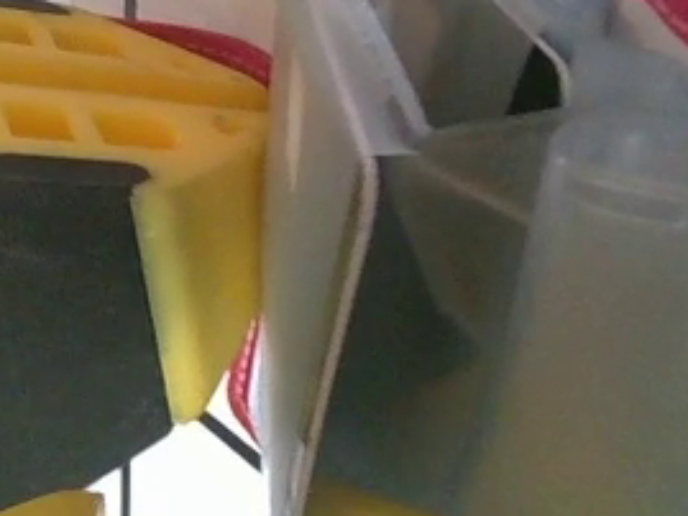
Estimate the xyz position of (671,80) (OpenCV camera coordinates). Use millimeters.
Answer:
(28, -16, 93)

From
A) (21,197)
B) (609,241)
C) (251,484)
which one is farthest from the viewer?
(251,484)

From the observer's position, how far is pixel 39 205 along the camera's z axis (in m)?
0.099

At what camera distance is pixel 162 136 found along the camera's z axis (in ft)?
0.392

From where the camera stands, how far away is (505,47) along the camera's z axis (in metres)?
0.100

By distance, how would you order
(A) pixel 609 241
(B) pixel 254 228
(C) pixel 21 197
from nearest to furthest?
(A) pixel 609 241 < (C) pixel 21 197 < (B) pixel 254 228

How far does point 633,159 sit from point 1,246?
0.060 metres

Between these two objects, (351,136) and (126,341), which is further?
(126,341)

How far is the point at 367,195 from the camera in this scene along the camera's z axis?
0.248 ft

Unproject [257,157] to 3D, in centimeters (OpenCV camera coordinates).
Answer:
(-1.1, -1.2, 12.1)

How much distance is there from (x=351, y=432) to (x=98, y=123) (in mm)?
51

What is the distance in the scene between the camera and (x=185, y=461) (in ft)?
0.652

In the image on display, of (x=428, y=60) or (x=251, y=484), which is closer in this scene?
(x=428, y=60)

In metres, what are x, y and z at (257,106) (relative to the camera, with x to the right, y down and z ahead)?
(-0.012, -0.021, 0.140)

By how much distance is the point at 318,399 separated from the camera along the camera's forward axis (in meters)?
0.087

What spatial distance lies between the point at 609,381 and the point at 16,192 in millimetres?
57

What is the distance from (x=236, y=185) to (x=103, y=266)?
20 millimetres

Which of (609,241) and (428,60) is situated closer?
(609,241)

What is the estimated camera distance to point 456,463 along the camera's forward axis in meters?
0.088

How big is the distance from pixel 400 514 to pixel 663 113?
0.039m

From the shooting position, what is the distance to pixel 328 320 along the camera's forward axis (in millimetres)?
84

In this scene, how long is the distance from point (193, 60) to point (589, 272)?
3.13 inches

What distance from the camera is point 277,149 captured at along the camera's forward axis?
0.114 metres
